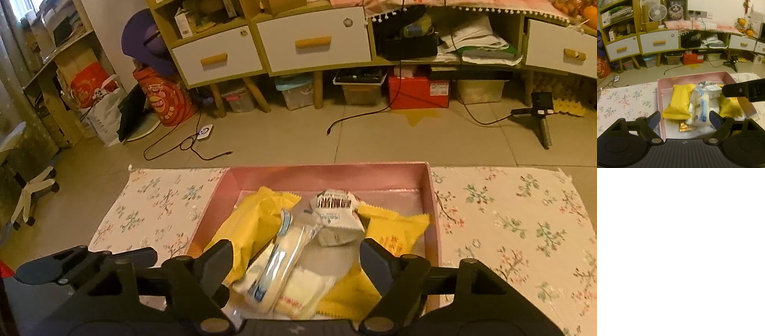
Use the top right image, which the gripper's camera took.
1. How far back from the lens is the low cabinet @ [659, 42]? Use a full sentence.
By my estimate, the low cabinet @ [659, 42] is 85.1 cm from the camera.
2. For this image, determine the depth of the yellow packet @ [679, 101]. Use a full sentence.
From where the picture was taken, the yellow packet @ [679, 101] is about 22.8 cm away.
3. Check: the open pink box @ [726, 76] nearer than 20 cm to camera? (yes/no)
no
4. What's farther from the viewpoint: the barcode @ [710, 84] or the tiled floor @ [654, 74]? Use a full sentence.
Of the barcode @ [710, 84] and the tiled floor @ [654, 74], the more remote from the camera is the tiled floor.
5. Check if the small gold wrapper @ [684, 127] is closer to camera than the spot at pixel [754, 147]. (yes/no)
no
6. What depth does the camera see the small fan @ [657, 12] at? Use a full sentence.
The small fan @ [657, 12] appears at a camera distance of 74.1 cm.
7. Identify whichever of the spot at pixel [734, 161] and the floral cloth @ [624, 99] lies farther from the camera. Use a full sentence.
Comparing the floral cloth @ [624, 99] and the spot at pixel [734, 161], the more distant object is the floral cloth @ [624, 99].
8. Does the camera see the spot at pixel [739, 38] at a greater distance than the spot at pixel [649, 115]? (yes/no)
yes
